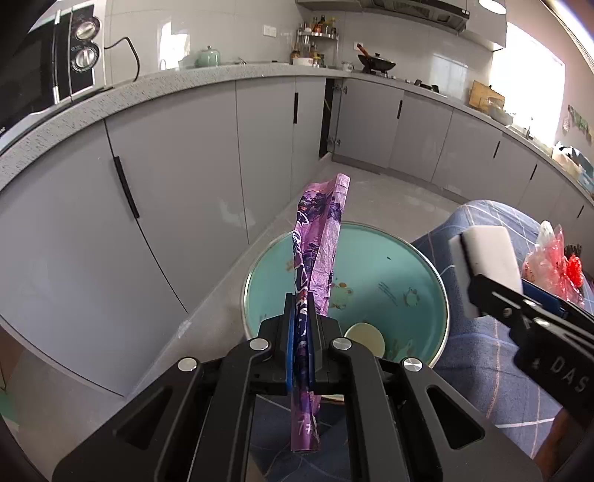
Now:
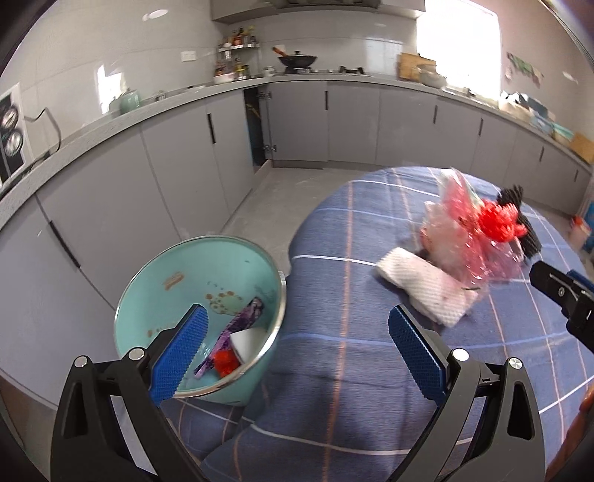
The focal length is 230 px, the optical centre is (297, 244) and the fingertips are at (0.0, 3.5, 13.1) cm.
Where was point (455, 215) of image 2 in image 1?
[553, 260]
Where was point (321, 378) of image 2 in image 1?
[490, 369]
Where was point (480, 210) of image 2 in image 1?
[567, 259]
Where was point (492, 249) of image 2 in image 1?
[570, 290]
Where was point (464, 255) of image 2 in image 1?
[556, 291]
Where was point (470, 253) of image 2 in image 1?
[560, 291]
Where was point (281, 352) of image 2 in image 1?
[456, 349]
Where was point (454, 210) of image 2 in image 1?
[554, 255]
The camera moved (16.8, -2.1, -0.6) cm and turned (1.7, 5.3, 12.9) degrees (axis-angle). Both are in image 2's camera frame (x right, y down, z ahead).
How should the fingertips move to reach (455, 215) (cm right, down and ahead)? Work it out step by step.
Match in image 1: (553, 260)
Lens distortion: too large to triangulate
Estimated depth ≈ 18.8 cm
Right of the camera ≈ 15.7 cm
Down from the camera ≈ -2.8 cm
From the fingertips = (right, down, depth) - fingertips = (15.7, -2.8, 18.8) - (0.0, 3.5, 13.1) = (15.7, -6.3, 5.7) cm
If I closed now, would that point be between the fingertips? no
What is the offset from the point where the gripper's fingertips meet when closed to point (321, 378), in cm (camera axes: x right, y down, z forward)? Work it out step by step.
Match in image 1: (490, 369)
Lens distortion: too large to triangulate
Estimated depth ≈ 14.8 cm
Right of the camera ≈ 1.8 cm
Down from the camera ≈ 9.9 cm
From the fingertips = (right, down, depth) - fingertips = (1.8, 9.9, 14.8) - (0.0, 3.5, 13.1) = (1.8, 6.4, 1.7) cm
If I closed now, would that point be between the fingertips? no
